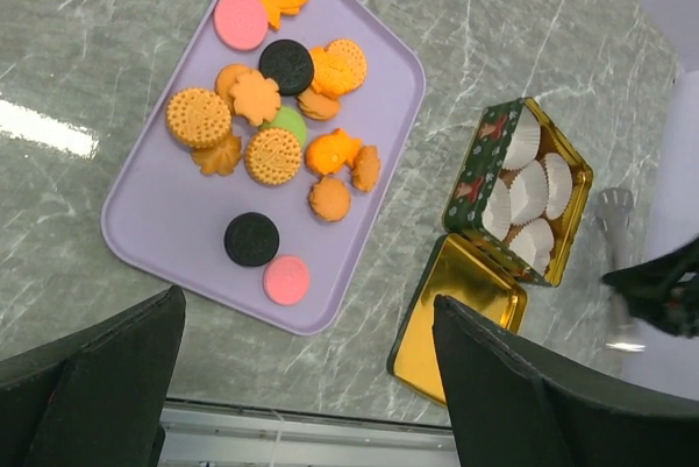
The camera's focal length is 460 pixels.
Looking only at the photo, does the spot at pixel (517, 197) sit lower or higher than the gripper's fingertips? higher
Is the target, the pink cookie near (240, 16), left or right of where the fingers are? left
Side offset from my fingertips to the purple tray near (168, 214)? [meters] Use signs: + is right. -0.119
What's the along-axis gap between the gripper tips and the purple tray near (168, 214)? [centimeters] 16.2
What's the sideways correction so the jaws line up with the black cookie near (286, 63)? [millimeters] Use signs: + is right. -30
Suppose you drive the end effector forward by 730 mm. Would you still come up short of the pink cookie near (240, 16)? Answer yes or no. no
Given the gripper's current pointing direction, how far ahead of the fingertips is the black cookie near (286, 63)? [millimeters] 281
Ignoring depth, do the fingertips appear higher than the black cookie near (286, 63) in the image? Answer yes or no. no
